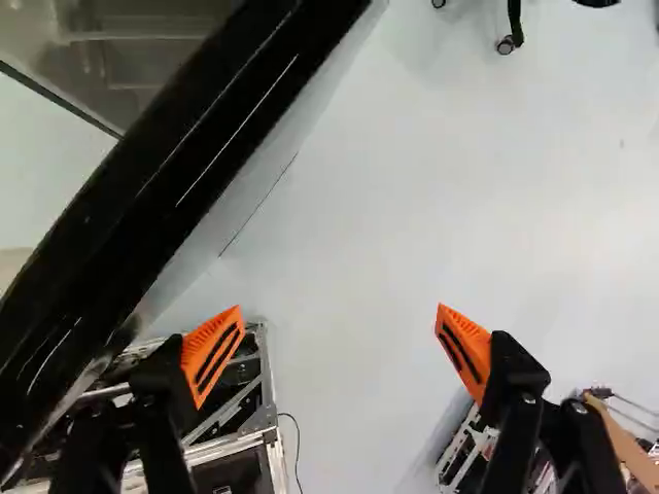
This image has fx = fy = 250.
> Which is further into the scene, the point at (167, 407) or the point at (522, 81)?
Looks like the point at (522, 81).
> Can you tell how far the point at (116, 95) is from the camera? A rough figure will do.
Maybe 19 in.
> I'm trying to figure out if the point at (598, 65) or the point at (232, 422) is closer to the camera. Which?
Pretty sure it's the point at (232, 422).
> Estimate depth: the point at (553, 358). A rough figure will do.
About 60 in.
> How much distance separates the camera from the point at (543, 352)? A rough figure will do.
The depth is 58 in.
